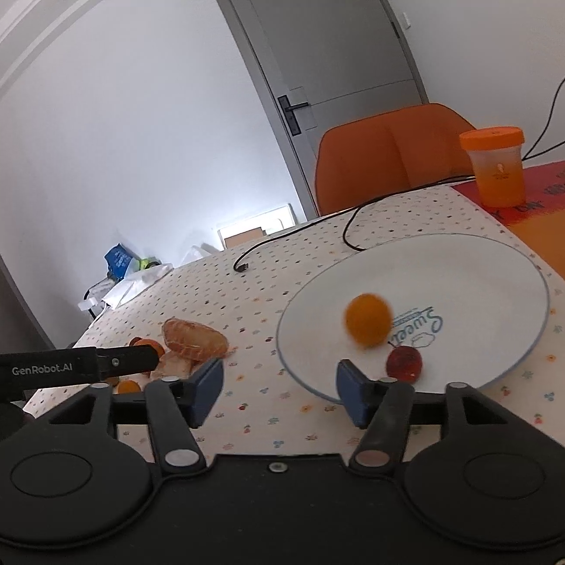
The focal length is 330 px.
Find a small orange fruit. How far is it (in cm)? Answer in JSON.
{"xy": [367, 314], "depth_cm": 22.9}
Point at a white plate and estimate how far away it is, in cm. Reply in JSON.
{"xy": [468, 299], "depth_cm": 23.1}
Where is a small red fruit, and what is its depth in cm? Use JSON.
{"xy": [405, 363], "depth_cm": 18.5}
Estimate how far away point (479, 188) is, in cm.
39.7
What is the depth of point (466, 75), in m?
0.93
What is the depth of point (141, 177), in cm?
180.5
